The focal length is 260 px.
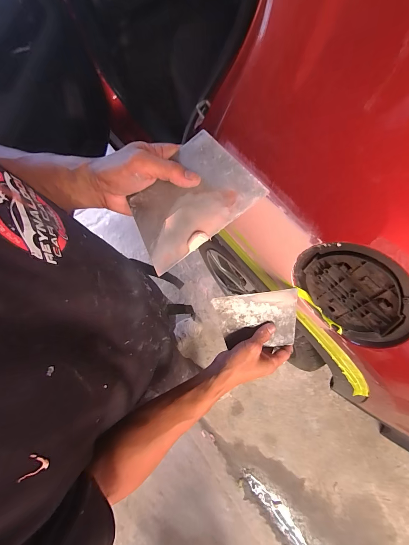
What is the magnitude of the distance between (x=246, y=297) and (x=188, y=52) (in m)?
1.413

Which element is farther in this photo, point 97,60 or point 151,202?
point 97,60

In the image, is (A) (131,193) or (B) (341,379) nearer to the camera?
(A) (131,193)

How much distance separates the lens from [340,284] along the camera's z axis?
1.173 ft

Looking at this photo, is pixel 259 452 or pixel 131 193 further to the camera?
pixel 259 452

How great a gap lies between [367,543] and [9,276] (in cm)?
164.0

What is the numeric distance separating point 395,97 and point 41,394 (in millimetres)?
770

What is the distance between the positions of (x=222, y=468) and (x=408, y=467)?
2.795 ft

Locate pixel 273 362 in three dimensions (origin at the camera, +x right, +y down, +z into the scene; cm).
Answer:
(11.4, 14.7, 39.8)

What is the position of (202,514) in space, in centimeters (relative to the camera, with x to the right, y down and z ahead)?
(-0.1, 106.3, 108.2)

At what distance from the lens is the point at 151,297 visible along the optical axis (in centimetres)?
39.9

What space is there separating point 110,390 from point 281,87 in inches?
24.72

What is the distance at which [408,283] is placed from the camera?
28.2 cm

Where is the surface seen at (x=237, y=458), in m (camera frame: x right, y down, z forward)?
(0.159, 0.864, 1.137)

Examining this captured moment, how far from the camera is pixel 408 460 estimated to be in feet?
3.451

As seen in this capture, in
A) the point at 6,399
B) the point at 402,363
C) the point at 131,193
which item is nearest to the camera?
the point at 6,399

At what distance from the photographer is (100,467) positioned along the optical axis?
1.086 feet

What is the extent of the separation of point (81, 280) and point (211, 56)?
1.508 m

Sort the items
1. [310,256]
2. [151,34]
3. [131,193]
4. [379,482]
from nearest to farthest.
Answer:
1. [131,193]
2. [310,256]
3. [379,482]
4. [151,34]

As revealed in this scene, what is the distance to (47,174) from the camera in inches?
12.69

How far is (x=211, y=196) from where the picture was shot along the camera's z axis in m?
0.280

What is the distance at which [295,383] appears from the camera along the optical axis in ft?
3.985

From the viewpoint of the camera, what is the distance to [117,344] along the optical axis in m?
0.311
